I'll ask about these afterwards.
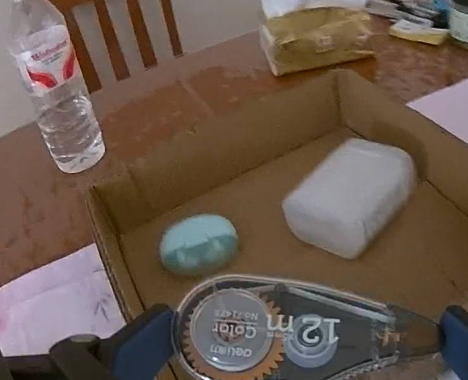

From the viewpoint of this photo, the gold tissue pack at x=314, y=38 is 0.532 m away.
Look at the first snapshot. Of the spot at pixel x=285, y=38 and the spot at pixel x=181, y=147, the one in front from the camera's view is the spot at pixel x=181, y=147.
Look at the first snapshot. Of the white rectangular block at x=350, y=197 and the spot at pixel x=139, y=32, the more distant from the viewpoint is the spot at pixel x=139, y=32.
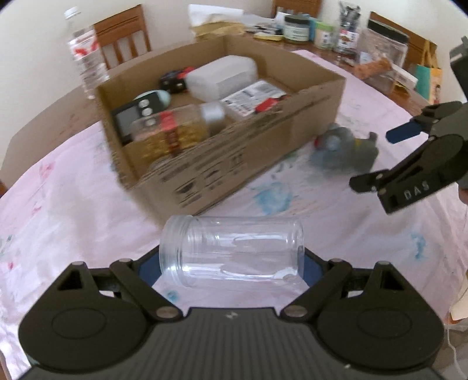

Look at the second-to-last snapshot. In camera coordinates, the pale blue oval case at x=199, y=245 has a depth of 0.337 m.
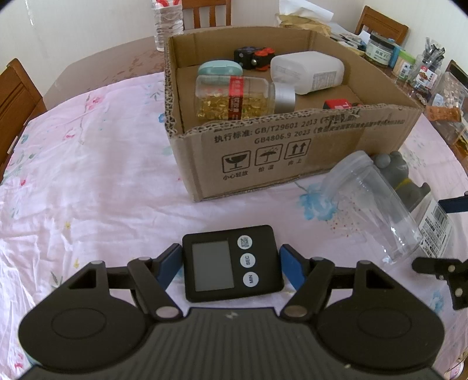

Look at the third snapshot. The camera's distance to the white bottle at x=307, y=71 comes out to 0.205 m.
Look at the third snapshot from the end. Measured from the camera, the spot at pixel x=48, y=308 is 0.362 m away.
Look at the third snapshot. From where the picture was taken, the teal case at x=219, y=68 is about 0.241 m away.
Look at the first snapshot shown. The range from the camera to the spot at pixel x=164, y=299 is 0.335 m.
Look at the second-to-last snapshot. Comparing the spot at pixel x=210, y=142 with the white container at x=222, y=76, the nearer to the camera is the spot at pixel x=210, y=142.
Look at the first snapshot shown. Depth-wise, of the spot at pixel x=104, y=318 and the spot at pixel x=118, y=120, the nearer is the spot at pixel x=104, y=318.
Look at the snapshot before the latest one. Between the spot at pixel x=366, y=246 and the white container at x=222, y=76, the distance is 0.251 m.
